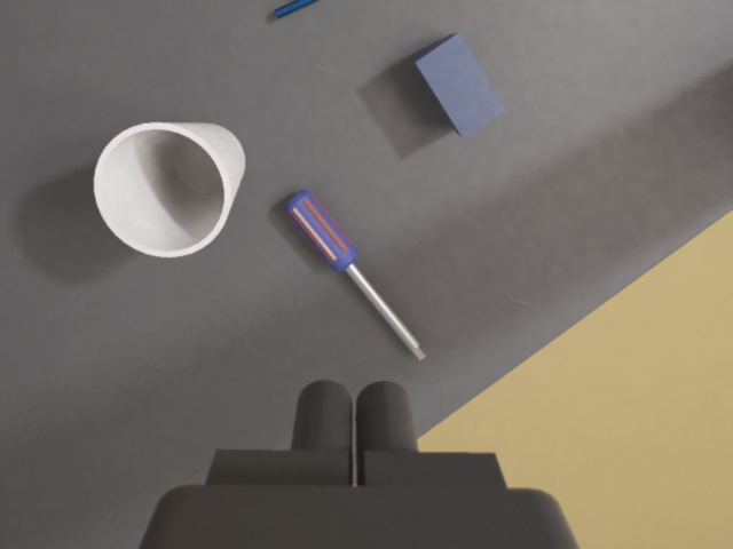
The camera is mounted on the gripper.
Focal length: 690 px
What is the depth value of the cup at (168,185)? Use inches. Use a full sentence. The z-distance from the camera to the cup at (168,185) is 17 inches.
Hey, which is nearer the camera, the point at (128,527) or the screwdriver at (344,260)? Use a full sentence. Checking the point at (128,527) against the screwdriver at (344,260), the one with less depth is the screwdriver at (344,260).
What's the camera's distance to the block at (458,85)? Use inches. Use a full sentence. The camera's distance to the block at (458,85) comes out to 15 inches.
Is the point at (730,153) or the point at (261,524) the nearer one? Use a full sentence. Between the point at (730,153) and the point at (261,524), the lens is nearest to the point at (261,524).
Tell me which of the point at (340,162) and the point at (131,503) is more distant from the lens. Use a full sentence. Comparing the point at (340,162) with the point at (131,503), the object at greater depth is the point at (131,503).
